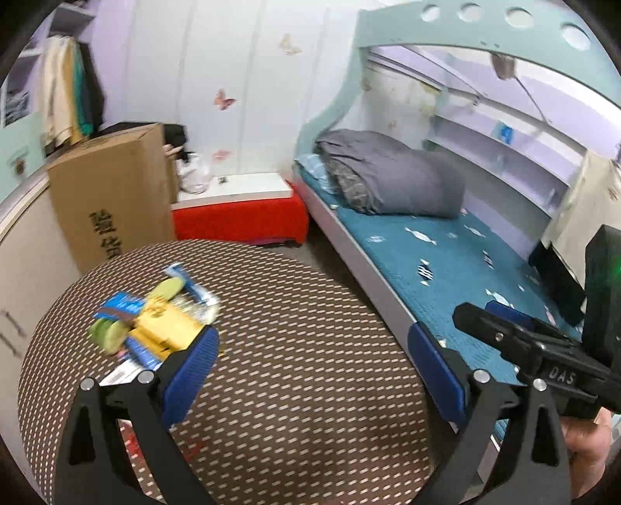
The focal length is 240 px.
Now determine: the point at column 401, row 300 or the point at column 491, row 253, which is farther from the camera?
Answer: Farther: the point at column 491, row 253
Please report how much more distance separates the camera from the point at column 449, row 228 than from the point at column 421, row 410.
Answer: Looks like 1023 millimetres.
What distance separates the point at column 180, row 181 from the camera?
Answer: 1108 millimetres, roughly.
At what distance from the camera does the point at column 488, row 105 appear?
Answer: Maybe 1112 millimetres.
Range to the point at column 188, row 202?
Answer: The point at column 188, row 202 sits about 1110 millimetres away.
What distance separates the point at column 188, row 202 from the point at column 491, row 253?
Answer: My estimate is 1726 millimetres.
